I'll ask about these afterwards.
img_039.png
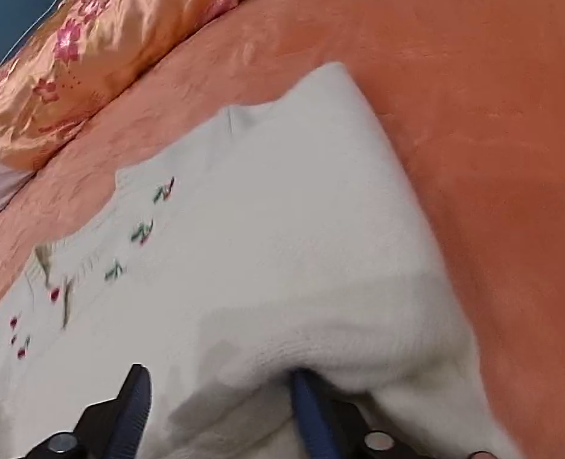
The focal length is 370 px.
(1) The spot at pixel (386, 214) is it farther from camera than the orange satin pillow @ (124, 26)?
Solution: no
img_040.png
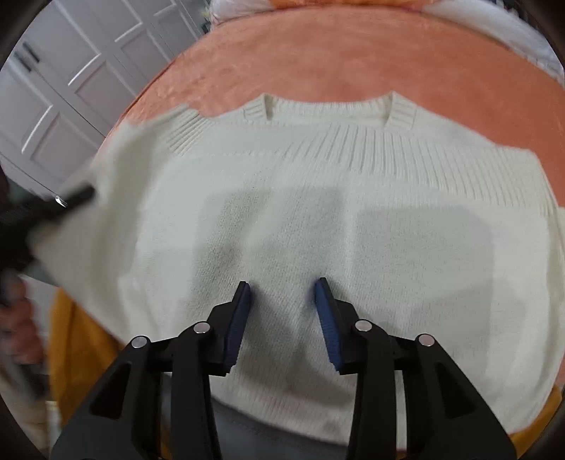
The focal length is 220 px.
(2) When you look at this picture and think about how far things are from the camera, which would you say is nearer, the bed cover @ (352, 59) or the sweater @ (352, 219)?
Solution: The sweater is nearer the lens.
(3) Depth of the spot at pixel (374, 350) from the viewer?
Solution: About 2.5 inches from the camera.
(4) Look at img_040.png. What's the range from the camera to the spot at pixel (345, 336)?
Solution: 3.0 inches.
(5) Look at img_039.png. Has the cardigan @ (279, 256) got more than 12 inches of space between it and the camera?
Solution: no
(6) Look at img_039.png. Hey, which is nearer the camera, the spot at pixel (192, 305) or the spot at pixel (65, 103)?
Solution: That would be the spot at pixel (192, 305).
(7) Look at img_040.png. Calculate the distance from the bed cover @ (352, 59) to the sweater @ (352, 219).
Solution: Approximately 11.4 inches.
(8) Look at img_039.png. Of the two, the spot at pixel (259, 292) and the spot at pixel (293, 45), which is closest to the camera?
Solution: The closer one is the spot at pixel (259, 292).
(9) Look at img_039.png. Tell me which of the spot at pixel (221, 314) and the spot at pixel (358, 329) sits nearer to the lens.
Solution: The closer one is the spot at pixel (358, 329).
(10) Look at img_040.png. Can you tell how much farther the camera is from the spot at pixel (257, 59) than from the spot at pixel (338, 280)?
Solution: Just about 7.8 inches.
